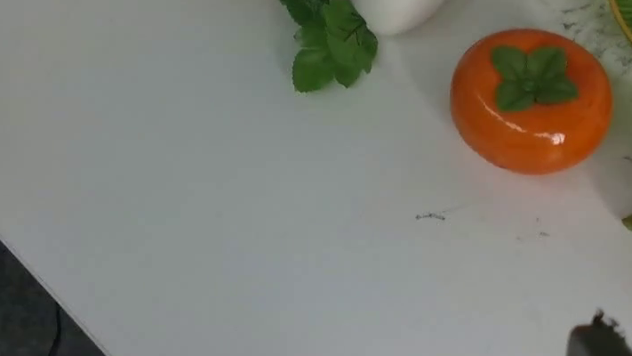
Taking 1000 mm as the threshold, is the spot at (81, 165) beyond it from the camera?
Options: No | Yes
No
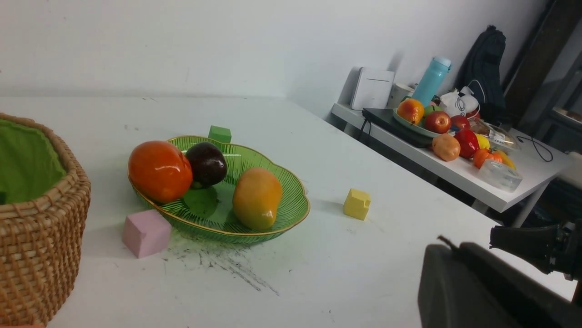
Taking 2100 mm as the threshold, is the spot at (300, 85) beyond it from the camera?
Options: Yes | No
No
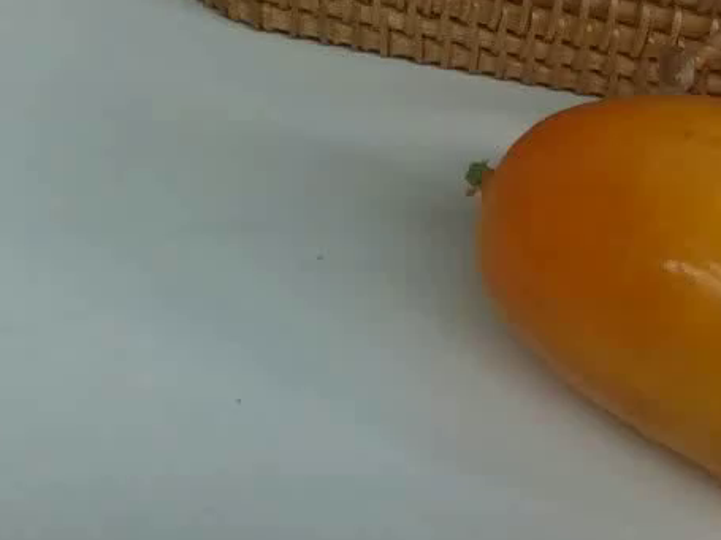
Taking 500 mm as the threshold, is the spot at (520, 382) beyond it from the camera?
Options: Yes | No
No
